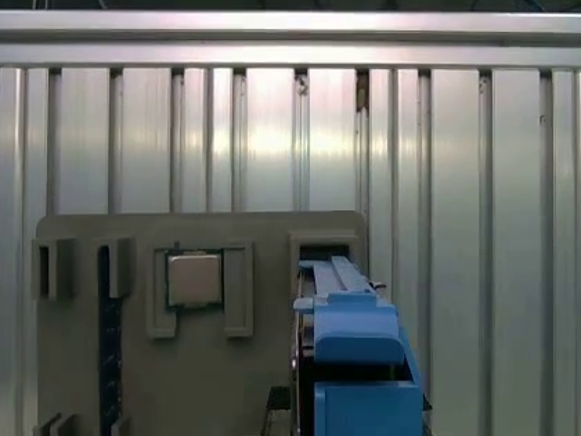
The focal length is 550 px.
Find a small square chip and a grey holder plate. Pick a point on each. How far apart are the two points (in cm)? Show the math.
Small square chip: pixel (195, 278), depth ~ 33.4 cm
Grey holder plate: pixel (76, 417), depth ~ 34.0 cm
Offset across the image ~ 11.6 cm
Depth offset = 34.0 - 33.4 = 0.6 cm
Total distance = sqrt(offset across the image**2 + depth offset**2) = sqrt(11.6**2 + 0.6**2) = 11.6 cm
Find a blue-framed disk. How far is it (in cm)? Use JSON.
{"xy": [358, 417], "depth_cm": 10.8}
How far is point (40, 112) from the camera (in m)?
0.354
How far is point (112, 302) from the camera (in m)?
0.332
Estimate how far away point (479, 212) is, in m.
0.358
